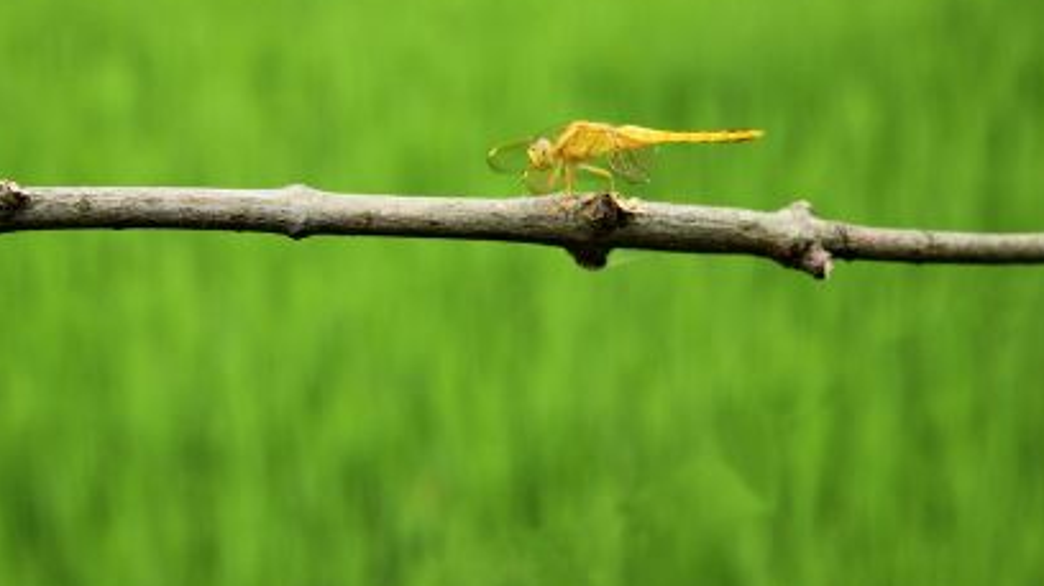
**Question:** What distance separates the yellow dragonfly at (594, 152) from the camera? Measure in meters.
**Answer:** 0.270 m.

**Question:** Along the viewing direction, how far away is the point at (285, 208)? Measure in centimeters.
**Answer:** It's about 23.7 cm away.

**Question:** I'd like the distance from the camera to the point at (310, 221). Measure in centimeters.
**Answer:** That's 23.8 cm.

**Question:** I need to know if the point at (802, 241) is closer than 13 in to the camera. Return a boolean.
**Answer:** true

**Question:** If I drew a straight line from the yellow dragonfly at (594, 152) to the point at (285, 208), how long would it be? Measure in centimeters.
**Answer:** Roughly 5.9 cm.

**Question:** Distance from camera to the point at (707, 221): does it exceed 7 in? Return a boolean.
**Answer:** true

